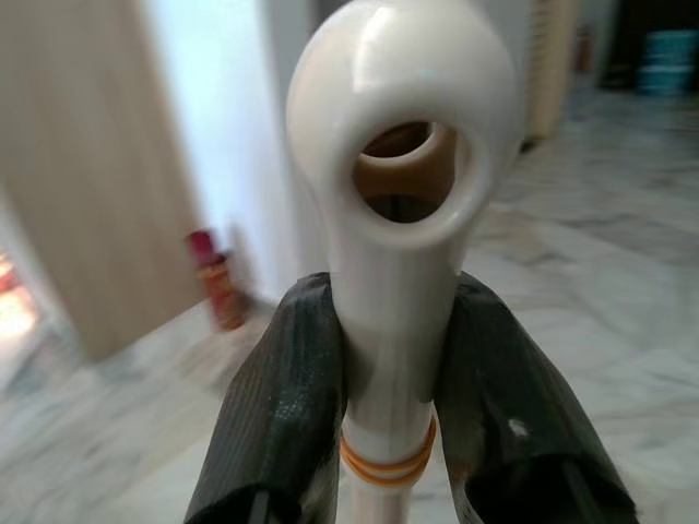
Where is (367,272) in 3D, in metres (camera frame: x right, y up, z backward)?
(0.002, -0.002, -0.066)

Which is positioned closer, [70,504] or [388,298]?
[388,298]

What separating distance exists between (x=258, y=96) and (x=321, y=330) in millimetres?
989

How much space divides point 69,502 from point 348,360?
1.107m

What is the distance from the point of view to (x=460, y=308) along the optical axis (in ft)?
0.259

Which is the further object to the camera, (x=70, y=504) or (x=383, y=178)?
(x=70, y=504)

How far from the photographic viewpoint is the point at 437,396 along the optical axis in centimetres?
8.7

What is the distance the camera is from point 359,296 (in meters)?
0.069

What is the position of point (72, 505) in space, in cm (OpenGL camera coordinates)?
(-56.4, -49.5, -89.2)

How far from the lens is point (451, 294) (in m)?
0.074

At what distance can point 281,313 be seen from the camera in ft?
0.267

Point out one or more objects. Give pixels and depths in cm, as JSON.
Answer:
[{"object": "broom handle", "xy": [393, 263], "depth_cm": 6.3}]

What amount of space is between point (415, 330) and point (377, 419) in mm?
28

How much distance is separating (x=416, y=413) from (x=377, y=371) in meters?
0.018

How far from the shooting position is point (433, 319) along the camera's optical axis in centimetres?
7.2

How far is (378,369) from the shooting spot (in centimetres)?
7.9

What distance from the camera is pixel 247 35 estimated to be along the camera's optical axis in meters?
0.917
